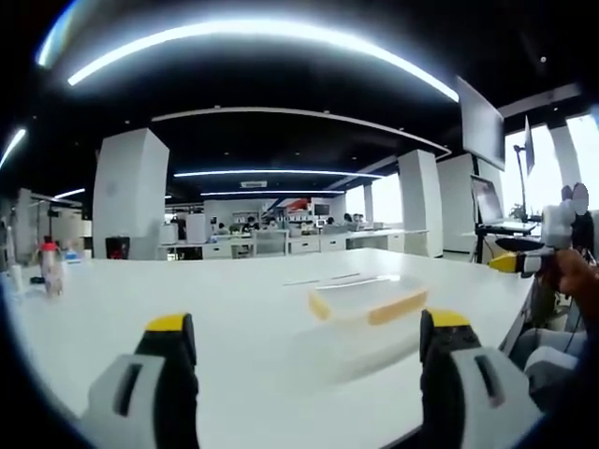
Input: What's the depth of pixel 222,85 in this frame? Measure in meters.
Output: Pixel 222,85 sits about 1.949 m away.
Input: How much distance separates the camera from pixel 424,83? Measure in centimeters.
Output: 186.7 cm.
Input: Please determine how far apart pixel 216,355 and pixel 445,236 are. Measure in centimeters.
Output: approx 610.9 cm
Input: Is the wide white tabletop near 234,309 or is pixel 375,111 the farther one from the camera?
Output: Pixel 375,111 is more distant.
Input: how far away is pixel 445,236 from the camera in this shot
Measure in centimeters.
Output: Roughly 462.7 cm from the viewpoint.
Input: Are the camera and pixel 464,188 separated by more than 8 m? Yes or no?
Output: no
